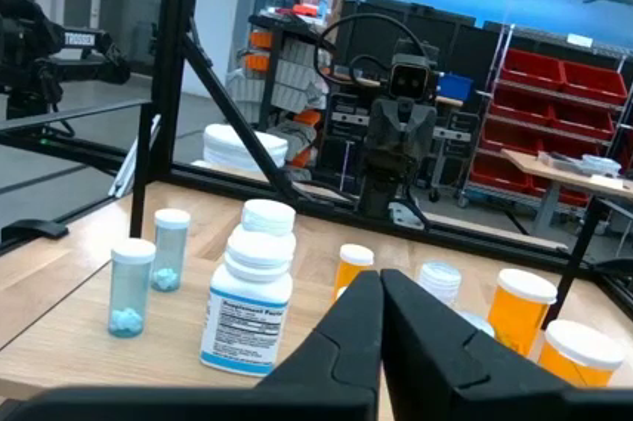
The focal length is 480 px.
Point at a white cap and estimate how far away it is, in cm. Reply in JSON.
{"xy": [589, 349], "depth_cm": 29.0}
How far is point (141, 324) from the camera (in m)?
0.32
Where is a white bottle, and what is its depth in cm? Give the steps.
Pixel: (250, 282)
Edge pixels: (232, 372), (263, 233)
Apparent size = √((263 − 232)² + (372 − 233)²) = 142 px
True size ≈ 8.8 cm
Distance from the camera = focal length × true size / apparent size = 480 × 8.8 / 142 = 29.7 cm
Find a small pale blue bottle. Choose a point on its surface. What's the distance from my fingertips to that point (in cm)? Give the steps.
Where the fingertips would meet: pixel (377, 288), depth ≈ 10.9 cm
Small pale blue bottle: pixel (172, 219), depth ≈ 36.2 cm
Forward = object depth − fingertip depth = 36.2 − 10.9 = 25.3 cm
Right of the fingertips ≈ -13.1 cm
Down from the fingertips ≈ -0.9 cm
Total distance = √(forward² + right² + down²) = √(25.3² + (-13.1)² + (-0.9)²) = 28.5 cm
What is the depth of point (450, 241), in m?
0.76
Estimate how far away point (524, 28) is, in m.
4.29
